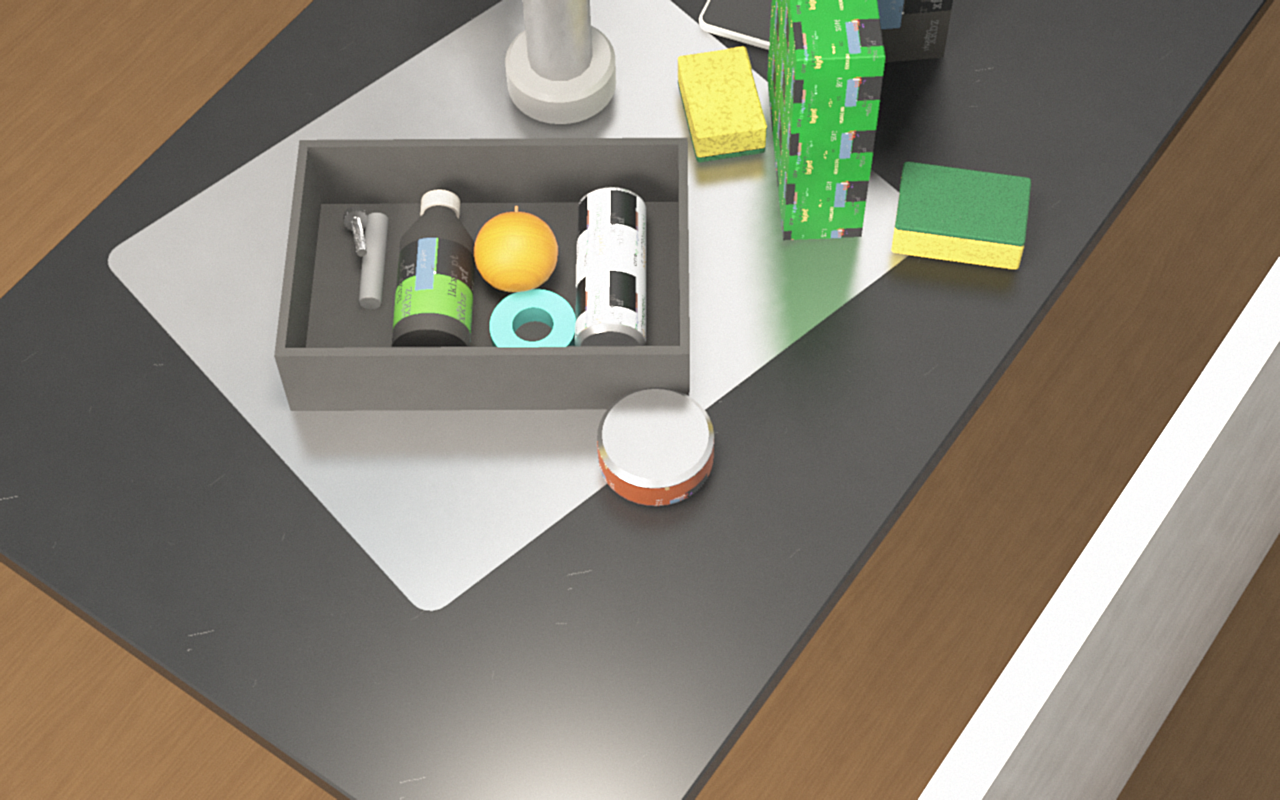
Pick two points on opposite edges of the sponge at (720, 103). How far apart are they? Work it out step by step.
Physical size ≈ 6.1 cm
Edges: (685, 112), (758, 95)
Size in pixels = √((758 - 685)² + (112 - 95)²) = 75 px
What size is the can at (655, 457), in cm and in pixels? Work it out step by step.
Physical size ≈ 8.9 cm
Edges: (655, 387), (655, 505)
Size in pixels = 505 - 387 = 118 px
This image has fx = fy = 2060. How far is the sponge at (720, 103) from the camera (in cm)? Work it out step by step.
Distance = focal length · physical size / size in pixels = 2060 · 6.1 / 75 = 167.5 cm
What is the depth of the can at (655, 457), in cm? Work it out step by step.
Distance = focal length · physical size / size in pixels = 2060 · 8.9 / 118 = 155.4 cm
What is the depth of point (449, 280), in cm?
153.9
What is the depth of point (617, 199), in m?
1.580
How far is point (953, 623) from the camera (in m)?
2.199
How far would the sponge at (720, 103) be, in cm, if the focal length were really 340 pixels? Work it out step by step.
Distance = focal length · physical size / size in pixels = 340 · 6.1 / 75 = 27.7 cm
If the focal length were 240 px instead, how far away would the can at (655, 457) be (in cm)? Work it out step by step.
Distance = focal length · physical size / size in pixels = 240 · 8.9 / 118 = 18.1 cm
